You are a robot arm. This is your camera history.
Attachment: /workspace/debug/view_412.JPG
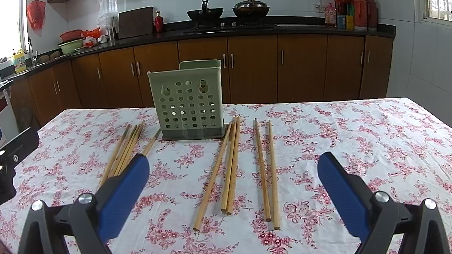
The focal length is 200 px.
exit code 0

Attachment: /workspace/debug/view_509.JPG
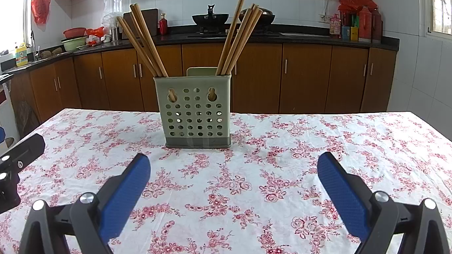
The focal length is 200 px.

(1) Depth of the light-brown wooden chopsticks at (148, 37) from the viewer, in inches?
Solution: 10.8 in
